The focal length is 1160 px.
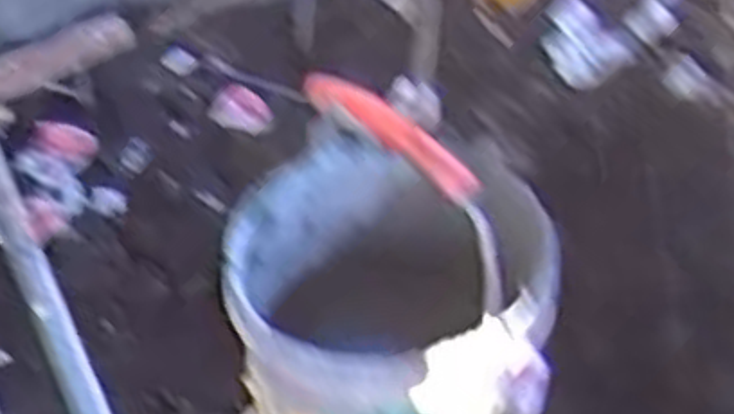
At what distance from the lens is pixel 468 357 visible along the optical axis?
101.6 cm

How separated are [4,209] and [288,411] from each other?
629 mm

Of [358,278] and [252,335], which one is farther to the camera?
[358,278]

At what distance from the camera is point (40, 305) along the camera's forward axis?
1.471 meters

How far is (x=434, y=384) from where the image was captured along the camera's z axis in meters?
1.023

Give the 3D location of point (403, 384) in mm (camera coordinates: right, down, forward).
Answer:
(32, 153, 998)

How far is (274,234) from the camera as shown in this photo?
1177 mm

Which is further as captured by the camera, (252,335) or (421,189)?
(421,189)

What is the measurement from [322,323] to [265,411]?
0.443 ft

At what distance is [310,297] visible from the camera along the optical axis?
4.117 ft

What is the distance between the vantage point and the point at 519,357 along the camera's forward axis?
105.2 centimetres

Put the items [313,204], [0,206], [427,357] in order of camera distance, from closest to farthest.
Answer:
[427,357] < [313,204] < [0,206]

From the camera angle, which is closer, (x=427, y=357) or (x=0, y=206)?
(x=427, y=357)

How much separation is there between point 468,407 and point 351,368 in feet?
0.523

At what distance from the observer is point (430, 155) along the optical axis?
2.958 feet

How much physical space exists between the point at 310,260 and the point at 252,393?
0.158 metres

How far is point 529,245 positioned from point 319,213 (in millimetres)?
213

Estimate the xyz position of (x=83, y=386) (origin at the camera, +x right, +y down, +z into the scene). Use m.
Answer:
(-0.354, 0.224, 1.419)

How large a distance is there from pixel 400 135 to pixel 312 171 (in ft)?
0.757

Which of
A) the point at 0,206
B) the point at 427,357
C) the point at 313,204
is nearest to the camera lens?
the point at 427,357

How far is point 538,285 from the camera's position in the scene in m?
1.130

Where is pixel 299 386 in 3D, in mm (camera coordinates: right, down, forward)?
(-60, 159, 1024)

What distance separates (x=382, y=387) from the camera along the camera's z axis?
100.8 centimetres
